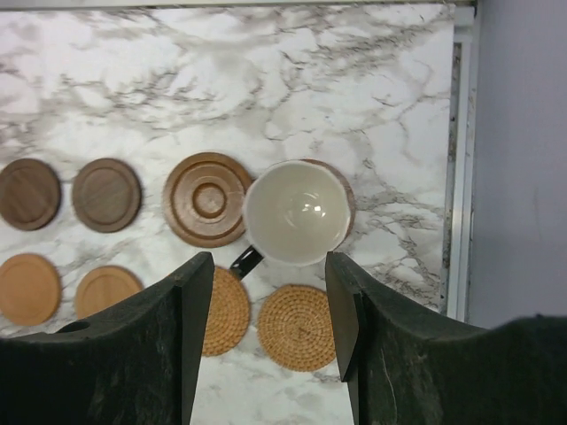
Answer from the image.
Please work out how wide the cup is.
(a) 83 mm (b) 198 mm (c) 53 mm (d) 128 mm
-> a
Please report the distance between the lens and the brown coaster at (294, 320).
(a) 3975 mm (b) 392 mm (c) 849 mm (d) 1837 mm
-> b
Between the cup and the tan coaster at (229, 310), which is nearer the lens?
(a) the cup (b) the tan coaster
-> a
